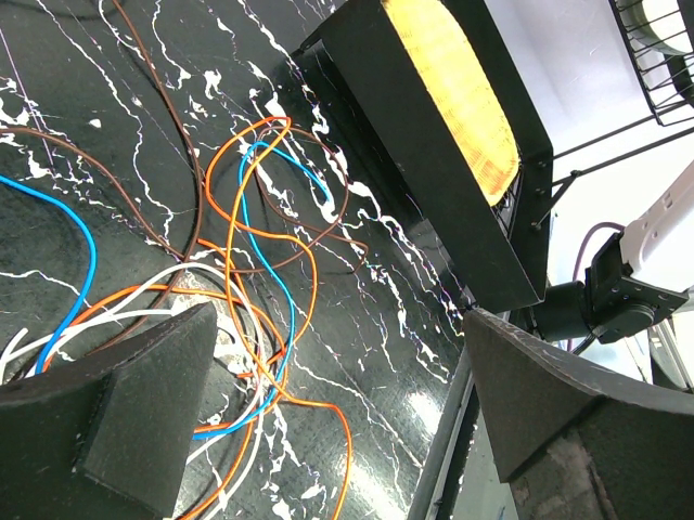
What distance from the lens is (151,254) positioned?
0.649ft

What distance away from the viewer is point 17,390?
0.217 feet

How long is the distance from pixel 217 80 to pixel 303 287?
0.451 ft

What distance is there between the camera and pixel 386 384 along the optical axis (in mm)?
294

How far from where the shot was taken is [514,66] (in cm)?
58.0

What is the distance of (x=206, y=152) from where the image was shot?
0.777ft

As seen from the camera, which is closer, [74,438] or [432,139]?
[74,438]

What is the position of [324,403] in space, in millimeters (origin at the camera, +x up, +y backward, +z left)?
(-81, -245, 14)

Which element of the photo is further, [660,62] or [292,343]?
[660,62]

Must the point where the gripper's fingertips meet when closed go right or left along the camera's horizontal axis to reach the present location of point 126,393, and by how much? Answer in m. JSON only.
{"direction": "left", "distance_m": 0.043}

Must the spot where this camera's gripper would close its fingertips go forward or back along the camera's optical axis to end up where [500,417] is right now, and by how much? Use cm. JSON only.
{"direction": "back", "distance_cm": 4.2}

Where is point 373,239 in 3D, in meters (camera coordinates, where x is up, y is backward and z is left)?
(0.019, -0.328, -0.019)

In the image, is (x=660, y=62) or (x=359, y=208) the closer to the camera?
(x=359, y=208)

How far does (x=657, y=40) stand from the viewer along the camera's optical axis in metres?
0.43

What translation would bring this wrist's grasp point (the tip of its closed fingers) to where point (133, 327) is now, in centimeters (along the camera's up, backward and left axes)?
(-0.8, -3.2, 9.1)

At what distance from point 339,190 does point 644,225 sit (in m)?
0.29

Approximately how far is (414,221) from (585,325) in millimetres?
226

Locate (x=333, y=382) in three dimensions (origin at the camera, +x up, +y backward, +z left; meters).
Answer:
(-0.073, -0.258, 0.009)

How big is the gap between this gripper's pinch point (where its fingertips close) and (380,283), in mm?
171

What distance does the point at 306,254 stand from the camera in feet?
0.89

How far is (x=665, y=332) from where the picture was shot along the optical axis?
118.7 centimetres

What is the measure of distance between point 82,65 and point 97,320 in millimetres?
125

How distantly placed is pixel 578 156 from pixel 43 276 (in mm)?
726

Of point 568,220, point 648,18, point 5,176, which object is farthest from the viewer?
point 568,220

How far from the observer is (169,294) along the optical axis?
0.652ft

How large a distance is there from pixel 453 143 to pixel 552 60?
423 millimetres

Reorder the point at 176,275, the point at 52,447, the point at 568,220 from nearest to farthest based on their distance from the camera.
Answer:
the point at 52,447 → the point at 176,275 → the point at 568,220
